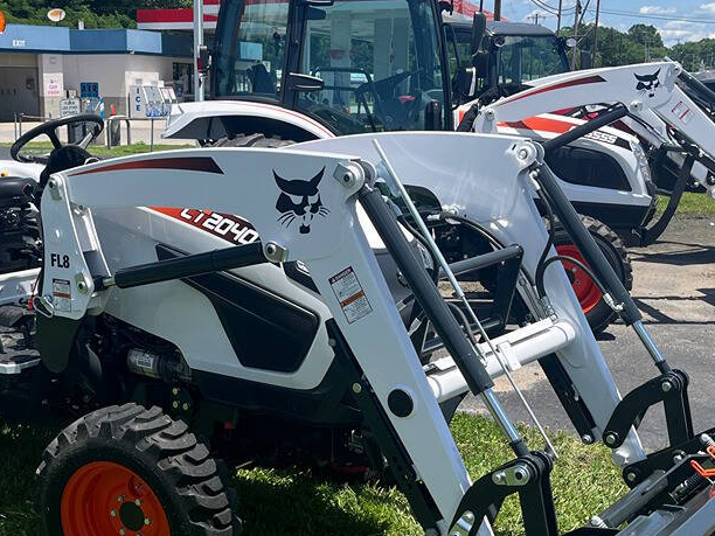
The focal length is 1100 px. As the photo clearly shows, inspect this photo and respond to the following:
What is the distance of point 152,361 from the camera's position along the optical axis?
3954 mm

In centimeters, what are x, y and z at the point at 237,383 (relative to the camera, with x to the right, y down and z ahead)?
(-42, 40, 378)

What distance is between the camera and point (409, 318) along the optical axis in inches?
153

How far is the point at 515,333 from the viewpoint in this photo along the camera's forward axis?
3923 mm

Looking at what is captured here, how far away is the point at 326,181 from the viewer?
3328mm

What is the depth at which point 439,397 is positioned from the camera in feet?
11.2

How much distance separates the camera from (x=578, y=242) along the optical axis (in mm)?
4090

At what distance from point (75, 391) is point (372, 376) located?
1.57 metres

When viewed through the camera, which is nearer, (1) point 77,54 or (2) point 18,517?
(2) point 18,517

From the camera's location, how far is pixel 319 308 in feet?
12.2

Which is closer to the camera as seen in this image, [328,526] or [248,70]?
[328,526]

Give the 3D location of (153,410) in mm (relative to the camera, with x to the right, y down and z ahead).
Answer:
(-693, 484, 3665)

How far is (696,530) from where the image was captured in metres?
2.99

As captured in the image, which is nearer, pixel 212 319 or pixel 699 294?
pixel 212 319

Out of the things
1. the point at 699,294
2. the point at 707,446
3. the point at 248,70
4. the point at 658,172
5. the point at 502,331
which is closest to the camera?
the point at 707,446

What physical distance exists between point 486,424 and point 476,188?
1.78m

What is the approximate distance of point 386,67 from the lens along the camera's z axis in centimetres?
833

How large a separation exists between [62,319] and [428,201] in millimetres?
1606

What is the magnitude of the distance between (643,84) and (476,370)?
6.43 metres

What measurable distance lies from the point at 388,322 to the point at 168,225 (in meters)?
1.10

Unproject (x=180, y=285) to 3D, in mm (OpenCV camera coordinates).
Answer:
(-629, 62, 3861)

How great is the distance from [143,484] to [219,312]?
0.64 m

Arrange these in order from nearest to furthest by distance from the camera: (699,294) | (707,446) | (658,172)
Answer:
(707,446), (699,294), (658,172)
